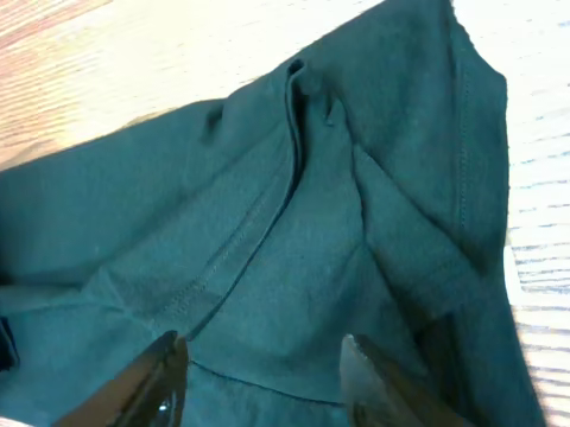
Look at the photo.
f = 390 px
**Question:** Which is farther out, point column 204, row 141 or point column 474, row 145?
**Answer:** Point column 204, row 141

**Question:** Which is farther out, point column 267, row 182 or point column 89, row 342?
**Answer:** Point column 89, row 342

**Question:** Would point column 331, row 269 be more than 0.099 m from the camera in this shot? True or false?
**Answer:** True

**Question:** Quick check: how far is point column 89, row 342 from point column 531, row 77? Use m.
**Answer:** About 0.285 m

**Question:** How far into the scene is point column 388, row 237, counting from the camera? Use m.
**Answer:** About 0.177 m

